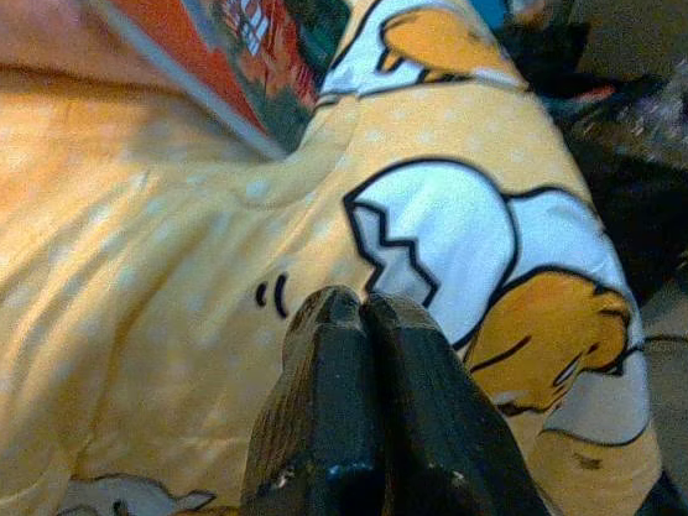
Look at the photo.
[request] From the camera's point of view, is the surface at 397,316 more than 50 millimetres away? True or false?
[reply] True
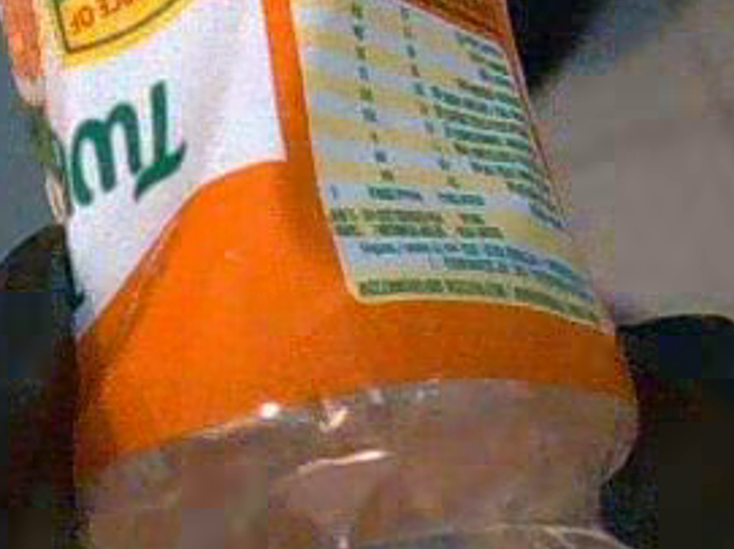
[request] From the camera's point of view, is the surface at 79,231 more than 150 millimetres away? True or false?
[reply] False
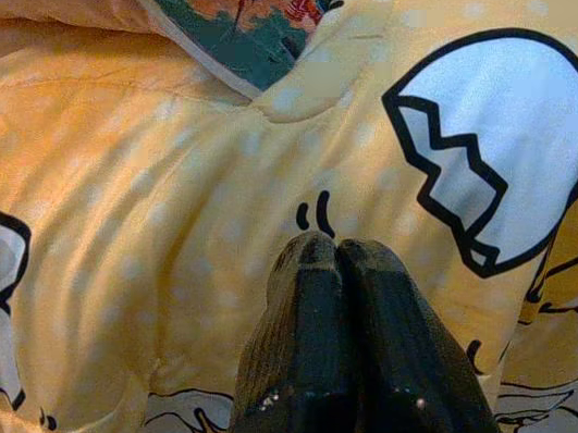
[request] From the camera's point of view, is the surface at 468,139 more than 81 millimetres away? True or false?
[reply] True
